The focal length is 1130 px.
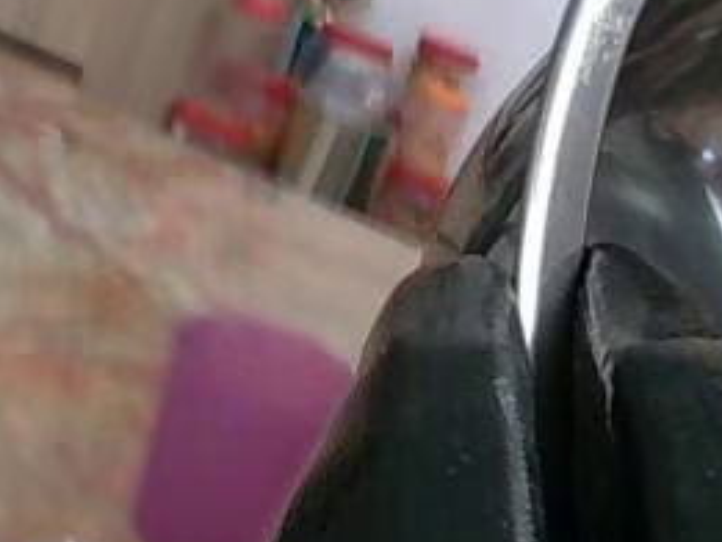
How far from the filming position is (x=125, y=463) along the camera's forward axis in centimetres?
47.7

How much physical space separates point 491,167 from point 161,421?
1.157 feet

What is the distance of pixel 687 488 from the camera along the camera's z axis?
0.214 feet

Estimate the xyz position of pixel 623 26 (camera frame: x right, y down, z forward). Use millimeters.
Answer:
(25, -23, 106)

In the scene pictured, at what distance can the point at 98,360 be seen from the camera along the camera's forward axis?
1.821ft

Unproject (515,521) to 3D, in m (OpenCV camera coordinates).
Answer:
(0.009, 0.014, 0.063)

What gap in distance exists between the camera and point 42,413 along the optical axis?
19.24 inches

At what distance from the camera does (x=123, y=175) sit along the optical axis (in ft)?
2.812

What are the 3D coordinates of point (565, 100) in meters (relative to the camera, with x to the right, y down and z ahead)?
(0.018, -0.015, 0.097)

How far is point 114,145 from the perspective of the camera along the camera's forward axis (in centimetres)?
92.5

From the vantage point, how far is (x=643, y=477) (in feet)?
0.220

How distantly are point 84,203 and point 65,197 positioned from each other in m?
0.013

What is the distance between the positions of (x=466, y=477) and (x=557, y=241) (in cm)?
3.4

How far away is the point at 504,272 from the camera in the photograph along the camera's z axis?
0.295 ft

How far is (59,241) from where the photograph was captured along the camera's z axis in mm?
689
